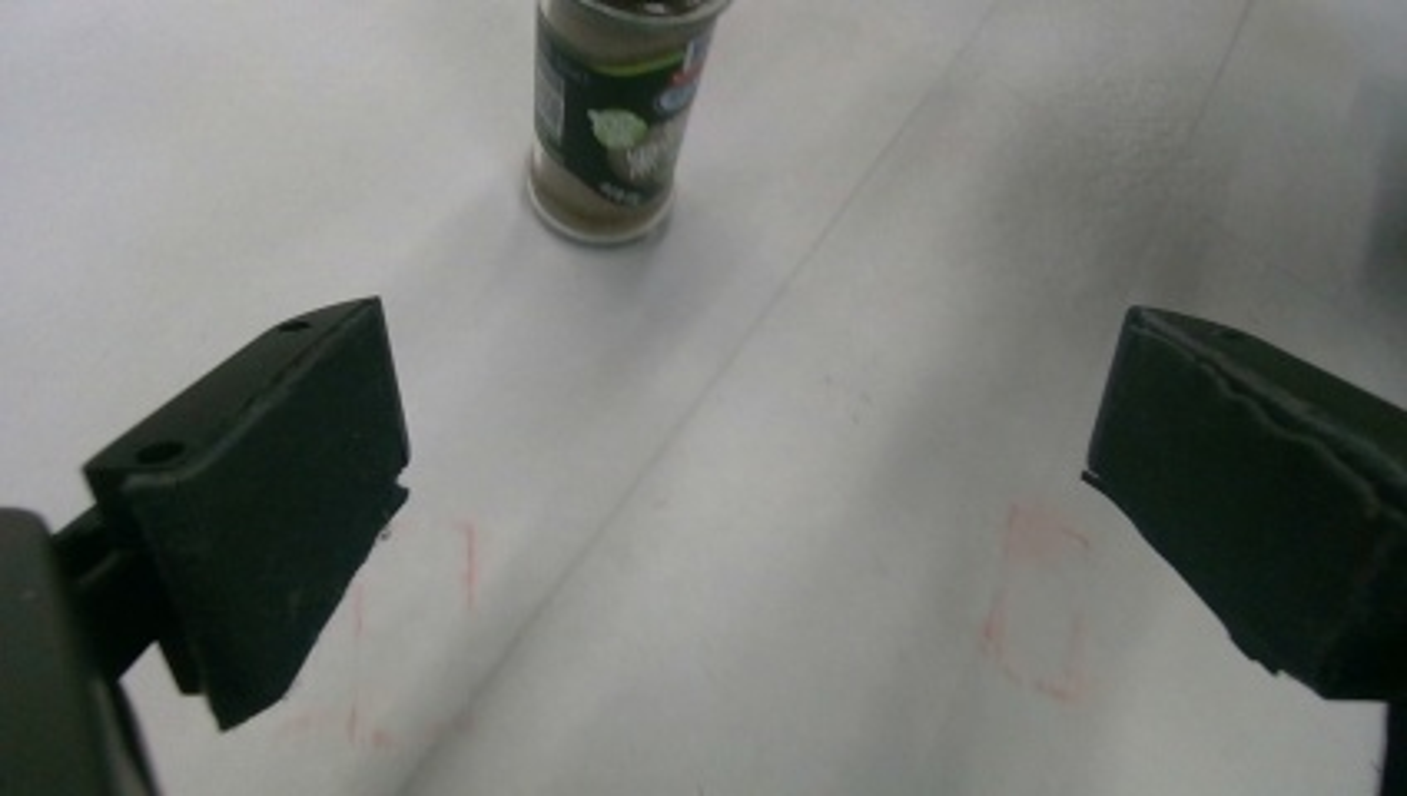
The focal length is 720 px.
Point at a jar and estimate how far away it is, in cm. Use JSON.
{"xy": [622, 48], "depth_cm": 13.8}
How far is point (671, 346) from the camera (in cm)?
19.1
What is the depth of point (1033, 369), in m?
0.215
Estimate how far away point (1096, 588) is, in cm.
19.0
